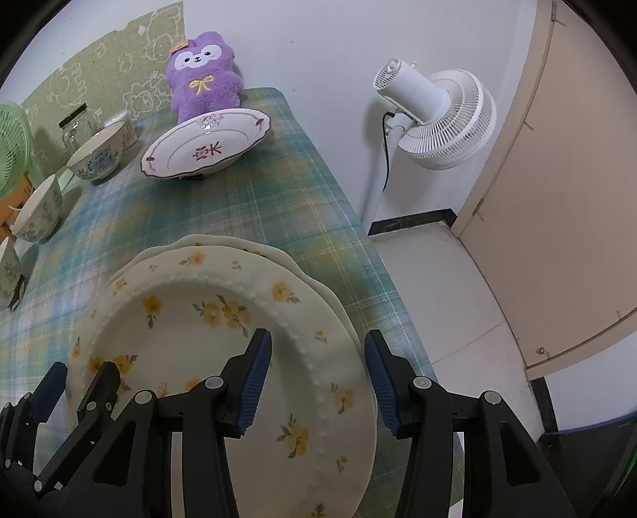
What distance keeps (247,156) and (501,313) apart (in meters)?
1.193

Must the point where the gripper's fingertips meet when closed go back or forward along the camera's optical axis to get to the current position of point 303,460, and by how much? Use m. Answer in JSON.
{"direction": "back", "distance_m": 0.037}

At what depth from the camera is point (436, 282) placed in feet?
3.260

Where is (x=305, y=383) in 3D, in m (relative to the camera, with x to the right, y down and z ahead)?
(-0.005, 0.052, 0.106)

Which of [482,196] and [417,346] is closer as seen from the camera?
[417,346]

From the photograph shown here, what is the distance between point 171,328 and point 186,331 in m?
0.012

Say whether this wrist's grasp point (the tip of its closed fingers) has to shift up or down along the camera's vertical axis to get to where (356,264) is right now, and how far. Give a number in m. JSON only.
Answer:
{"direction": "up", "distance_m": 0.043}

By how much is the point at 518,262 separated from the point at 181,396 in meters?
1.140

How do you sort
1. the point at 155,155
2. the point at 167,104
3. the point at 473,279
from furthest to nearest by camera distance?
the point at 473,279 > the point at 167,104 > the point at 155,155

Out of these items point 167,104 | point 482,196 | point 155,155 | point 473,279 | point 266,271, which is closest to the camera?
point 266,271

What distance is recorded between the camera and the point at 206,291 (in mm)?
132

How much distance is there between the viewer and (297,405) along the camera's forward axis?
108mm

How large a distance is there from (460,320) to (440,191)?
22.81 inches

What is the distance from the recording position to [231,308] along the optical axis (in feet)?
0.436

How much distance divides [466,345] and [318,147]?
92.1cm

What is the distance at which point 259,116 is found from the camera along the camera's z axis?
0.891 feet

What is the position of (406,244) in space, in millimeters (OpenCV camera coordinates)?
(418, -132, 1092)

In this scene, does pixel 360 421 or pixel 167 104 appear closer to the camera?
pixel 360 421

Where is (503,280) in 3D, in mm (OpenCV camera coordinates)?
(843, 32, 879)

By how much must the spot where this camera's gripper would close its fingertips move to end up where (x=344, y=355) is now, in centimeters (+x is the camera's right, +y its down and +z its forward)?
(1.2, 0.2, -1.7)

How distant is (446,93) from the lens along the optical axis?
0.371m

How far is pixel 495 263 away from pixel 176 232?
118.1 cm

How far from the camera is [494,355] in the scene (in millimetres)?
810

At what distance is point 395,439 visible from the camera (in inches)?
4.84

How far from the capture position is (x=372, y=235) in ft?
3.641

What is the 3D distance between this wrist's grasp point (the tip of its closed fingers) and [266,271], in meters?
0.048

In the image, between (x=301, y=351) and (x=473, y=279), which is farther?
(x=473, y=279)
